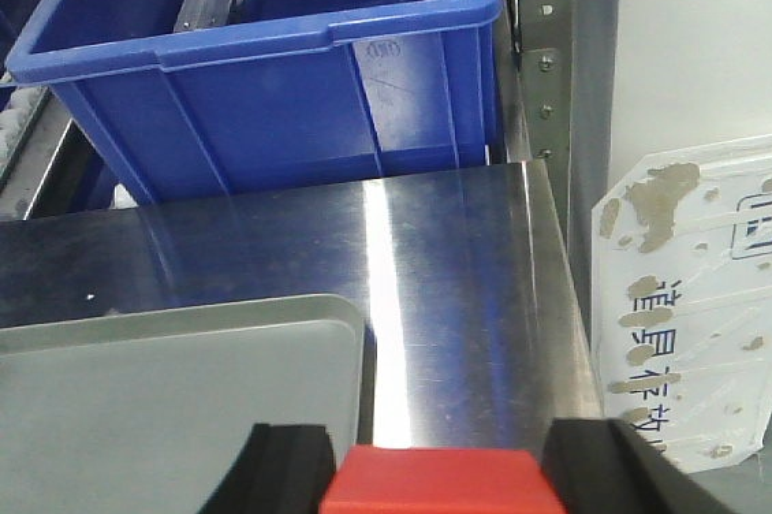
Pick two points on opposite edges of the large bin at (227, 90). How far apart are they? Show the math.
Physical size ≈ 32.2 cm
Edges: (55, 90), (495, 90)
Size in the image = 495 − 55 = 440 px
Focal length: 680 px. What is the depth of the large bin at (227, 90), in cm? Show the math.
Distance = focal length × physical size ÷ size in the image = 680 × 32.2 ÷ 440 = 49.8 cm
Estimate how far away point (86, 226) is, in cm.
56.9
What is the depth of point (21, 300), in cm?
51.0
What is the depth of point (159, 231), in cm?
55.0
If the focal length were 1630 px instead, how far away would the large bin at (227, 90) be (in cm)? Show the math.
Distance = focal length × physical size ÷ size in the image = 1630 × 32.2 ÷ 440 = 119.3 cm
